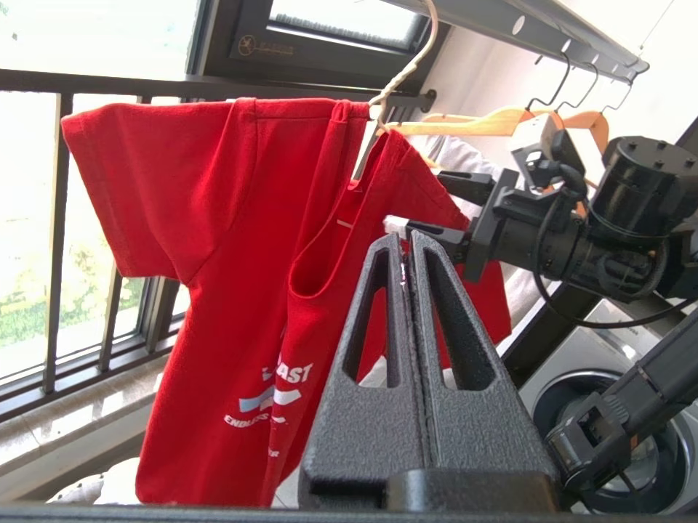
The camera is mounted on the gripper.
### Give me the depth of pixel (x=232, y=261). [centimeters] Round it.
Looks like 45 centimeters.

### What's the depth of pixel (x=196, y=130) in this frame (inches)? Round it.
Pixel (x=196, y=130) sits about 16 inches away.

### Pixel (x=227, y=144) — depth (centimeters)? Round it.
Around 41 centimeters.

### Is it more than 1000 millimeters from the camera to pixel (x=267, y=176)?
no

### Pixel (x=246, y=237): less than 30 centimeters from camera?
no

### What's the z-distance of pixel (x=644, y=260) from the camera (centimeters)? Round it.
It's about 37 centimeters away.

